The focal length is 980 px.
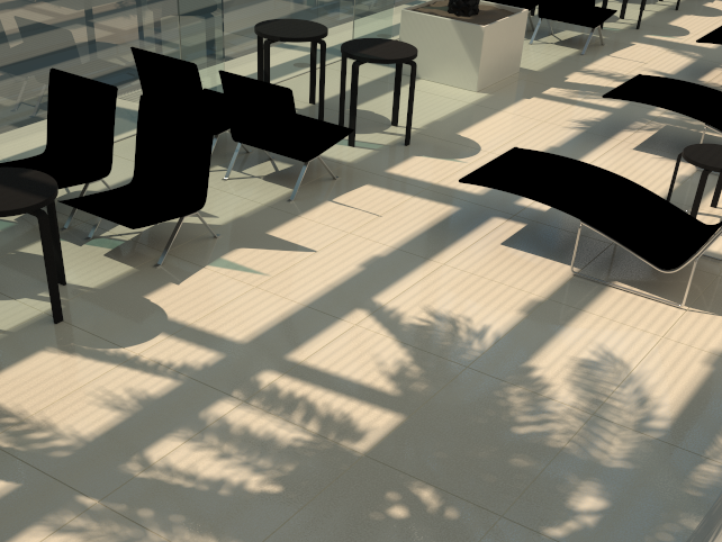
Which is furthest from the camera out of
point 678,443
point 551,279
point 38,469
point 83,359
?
point 551,279

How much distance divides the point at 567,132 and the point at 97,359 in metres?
5.75

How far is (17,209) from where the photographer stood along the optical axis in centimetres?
580

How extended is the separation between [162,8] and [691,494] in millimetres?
6399

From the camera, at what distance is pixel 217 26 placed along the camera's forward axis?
918cm

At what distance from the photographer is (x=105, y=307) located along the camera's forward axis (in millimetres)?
6406

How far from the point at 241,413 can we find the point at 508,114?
5.87 meters

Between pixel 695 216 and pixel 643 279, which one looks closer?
pixel 643 279

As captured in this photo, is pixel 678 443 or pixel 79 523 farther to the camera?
pixel 678 443

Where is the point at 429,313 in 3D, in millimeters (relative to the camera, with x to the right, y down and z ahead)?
(449, 282, 6581)

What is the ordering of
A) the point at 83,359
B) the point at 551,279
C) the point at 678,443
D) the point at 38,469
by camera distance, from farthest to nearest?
the point at 551,279, the point at 83,359, the point at 678,443, the point at 38,469

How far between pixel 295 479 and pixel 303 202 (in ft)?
11.7

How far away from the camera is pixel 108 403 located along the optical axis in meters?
5.43

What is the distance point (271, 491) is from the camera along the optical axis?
15.8 ft

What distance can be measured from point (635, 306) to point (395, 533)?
9.82ft

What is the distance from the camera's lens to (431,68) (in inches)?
440

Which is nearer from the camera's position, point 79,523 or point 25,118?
point 79,523

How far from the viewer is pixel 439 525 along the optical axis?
4646 millimetres

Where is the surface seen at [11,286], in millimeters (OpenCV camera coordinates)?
(-2324, 102, 6598)

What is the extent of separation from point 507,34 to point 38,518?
8.17m

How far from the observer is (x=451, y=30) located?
10.9 metres

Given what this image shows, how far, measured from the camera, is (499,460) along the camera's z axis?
16.9 feet

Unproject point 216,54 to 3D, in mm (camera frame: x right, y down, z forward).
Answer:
(-1290, -1871, 9288)
